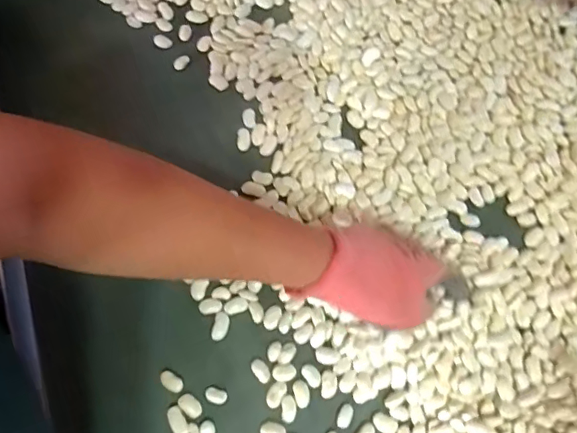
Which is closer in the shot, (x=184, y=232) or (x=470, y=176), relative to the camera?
(x=184, y=232)

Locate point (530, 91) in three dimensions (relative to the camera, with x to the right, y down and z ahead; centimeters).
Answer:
(24.5, -12.6, 51.7)

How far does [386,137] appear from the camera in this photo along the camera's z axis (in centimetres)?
50.7

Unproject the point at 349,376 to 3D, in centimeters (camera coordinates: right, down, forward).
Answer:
(5.3, 13.8, 44.5)

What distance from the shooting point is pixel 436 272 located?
0.398 meters

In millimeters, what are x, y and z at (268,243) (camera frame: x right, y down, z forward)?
(-13, 18, 343)

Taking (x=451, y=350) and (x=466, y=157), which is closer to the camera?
(x=451, y=350)

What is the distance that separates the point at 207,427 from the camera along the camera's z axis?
0.435 m

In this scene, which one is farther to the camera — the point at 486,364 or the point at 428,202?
the point at 428,202

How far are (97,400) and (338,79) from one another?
0.390 m

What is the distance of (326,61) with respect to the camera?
0.525m

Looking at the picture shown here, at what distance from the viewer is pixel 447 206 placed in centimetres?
48.8

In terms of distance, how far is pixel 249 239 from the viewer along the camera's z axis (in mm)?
336

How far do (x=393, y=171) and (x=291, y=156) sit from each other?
0.324 feet

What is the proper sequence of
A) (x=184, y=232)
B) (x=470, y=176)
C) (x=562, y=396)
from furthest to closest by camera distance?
1. (x=470, y=176)
2. (x=562, y=396)
3. (x=184, y=232)

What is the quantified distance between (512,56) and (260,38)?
0.264 metres

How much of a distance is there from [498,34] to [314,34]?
0.194 meters

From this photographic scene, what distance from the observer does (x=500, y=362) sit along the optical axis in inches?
17.46

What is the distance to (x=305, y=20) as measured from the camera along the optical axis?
1.763ft

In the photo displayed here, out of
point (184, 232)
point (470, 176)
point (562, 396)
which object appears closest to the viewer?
point (184, 232)

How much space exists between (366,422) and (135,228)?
0.871 feet

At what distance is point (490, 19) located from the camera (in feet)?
1.784

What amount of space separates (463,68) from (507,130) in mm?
78
